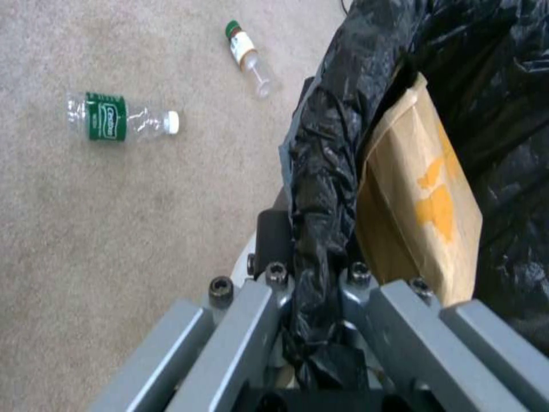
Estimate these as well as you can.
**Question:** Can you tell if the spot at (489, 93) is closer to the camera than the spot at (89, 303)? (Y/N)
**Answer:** Y

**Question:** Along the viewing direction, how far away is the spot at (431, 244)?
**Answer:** The spot at (431, 244) sits about 116 millimeters away.

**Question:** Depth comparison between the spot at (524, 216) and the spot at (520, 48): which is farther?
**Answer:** I'd go with the spot at (524, 216).

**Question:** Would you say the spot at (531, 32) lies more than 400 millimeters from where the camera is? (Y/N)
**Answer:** N

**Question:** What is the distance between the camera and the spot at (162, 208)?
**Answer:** I'd say 478 millimeters.

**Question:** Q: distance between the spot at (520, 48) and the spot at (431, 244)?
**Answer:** The distance is about 110 millimeters.

